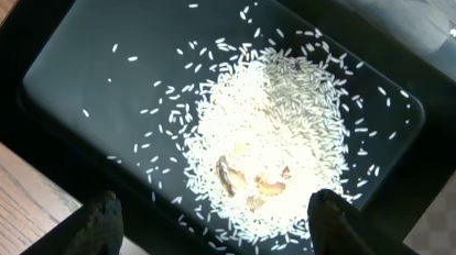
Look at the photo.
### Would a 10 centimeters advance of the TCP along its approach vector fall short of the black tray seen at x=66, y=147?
Yes.

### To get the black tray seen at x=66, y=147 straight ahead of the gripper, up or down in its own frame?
Down.

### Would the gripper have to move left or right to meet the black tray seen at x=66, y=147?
Left!

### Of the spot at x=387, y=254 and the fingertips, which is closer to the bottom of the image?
The spot at x=387, y=254.

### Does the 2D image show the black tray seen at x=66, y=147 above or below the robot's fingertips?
Above.

